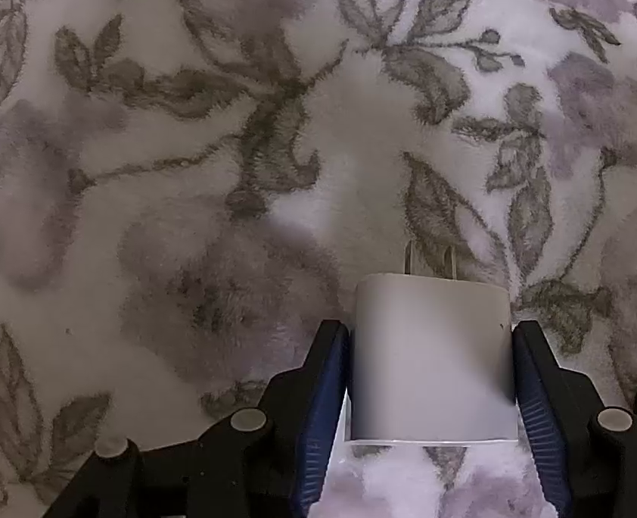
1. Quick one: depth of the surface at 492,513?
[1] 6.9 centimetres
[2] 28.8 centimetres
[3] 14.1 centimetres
3
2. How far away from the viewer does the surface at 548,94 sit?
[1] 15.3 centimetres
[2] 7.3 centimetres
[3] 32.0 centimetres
1
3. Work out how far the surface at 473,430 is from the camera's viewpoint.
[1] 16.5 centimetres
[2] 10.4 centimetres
2
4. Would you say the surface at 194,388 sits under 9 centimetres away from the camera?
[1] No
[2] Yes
1
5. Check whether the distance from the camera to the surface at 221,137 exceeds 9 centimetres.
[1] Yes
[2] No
1
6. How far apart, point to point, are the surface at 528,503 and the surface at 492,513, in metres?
0.015 metres
